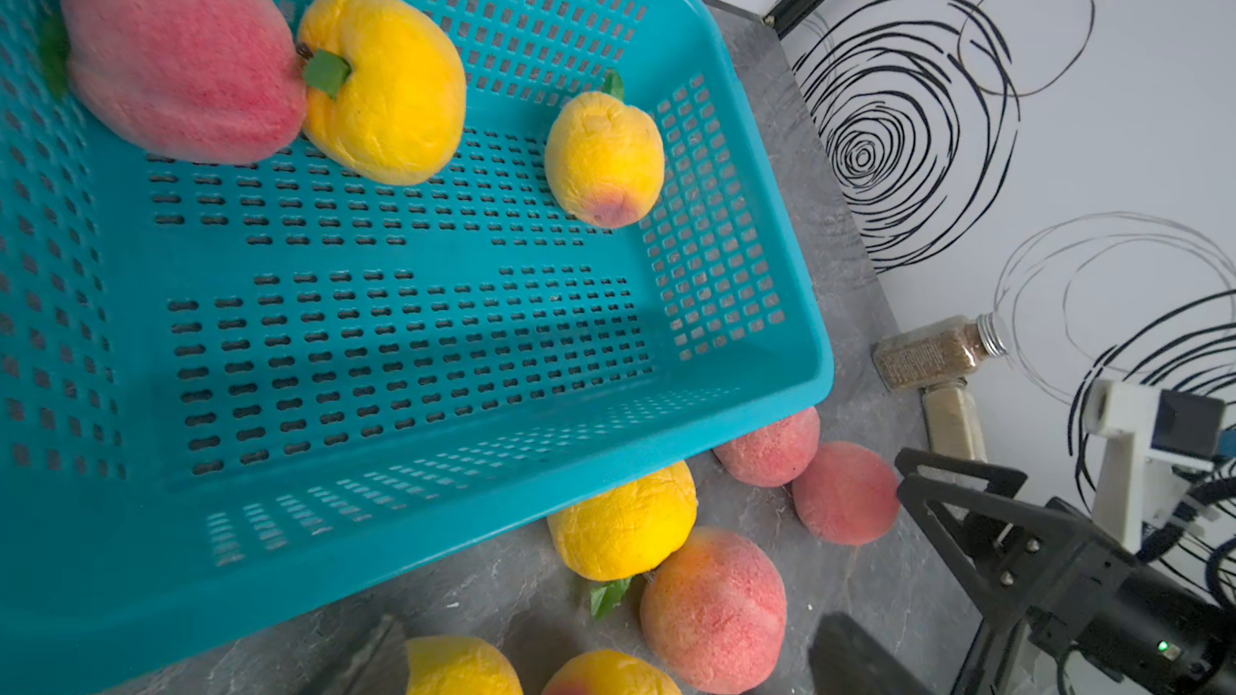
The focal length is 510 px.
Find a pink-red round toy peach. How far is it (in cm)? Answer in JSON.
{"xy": [847, 505], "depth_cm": 36.7}
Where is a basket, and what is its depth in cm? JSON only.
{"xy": [236, 385], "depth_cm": 21.1}
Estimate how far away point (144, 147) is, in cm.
19.5
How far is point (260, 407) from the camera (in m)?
0.214
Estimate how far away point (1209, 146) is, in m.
0.476
